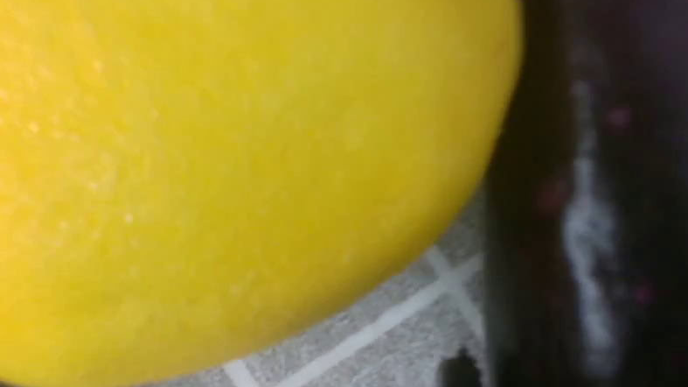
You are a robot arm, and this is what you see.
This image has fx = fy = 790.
point (524, 37) depth: 10 cm
point (314, 106) depth: 8 cm
point (541, 342) depth: 10 cm
point (615, 275) depth: 9 cm
point (70, 203) depth: 8 cm
point (489, 28) depth: 9 cm
